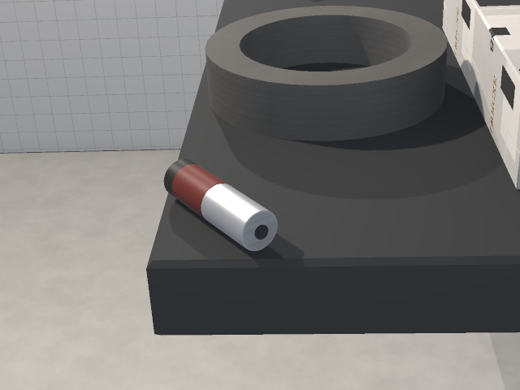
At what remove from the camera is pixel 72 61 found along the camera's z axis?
2.242m

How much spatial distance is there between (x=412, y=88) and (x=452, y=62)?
0.080 meters

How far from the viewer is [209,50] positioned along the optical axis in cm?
39.9

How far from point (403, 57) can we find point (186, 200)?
0.402ft

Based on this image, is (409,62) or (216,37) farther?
(216,37)

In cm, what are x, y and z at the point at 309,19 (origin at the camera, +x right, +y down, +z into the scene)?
(2.4, -8.4, 43.7)

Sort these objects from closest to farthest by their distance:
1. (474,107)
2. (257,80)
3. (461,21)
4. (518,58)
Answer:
(518,58) < (257,80) < (474,107) < (461,21)

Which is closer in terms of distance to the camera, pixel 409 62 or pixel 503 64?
pixel 503 64

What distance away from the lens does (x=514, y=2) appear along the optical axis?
1.284ft

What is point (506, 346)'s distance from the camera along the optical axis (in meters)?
1.579

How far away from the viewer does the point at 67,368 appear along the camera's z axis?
1582 millimetres

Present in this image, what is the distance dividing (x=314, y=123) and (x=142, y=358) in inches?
50.83

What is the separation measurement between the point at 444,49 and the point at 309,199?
0.351 ft

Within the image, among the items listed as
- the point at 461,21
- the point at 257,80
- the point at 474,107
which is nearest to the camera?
the point at 257,80

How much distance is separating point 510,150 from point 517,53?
37 millimetres

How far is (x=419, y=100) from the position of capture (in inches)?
14.75

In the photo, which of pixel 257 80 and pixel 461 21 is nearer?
pixel 257 80

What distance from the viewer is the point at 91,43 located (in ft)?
7.275

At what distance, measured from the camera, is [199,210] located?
12.16 inches

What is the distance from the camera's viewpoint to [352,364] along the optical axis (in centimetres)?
155.6

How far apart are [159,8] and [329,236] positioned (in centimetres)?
193.9

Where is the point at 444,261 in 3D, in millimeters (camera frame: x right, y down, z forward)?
(58, 21, 288)

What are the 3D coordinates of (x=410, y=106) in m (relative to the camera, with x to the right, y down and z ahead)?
(0.062, -0.036, 0.372)
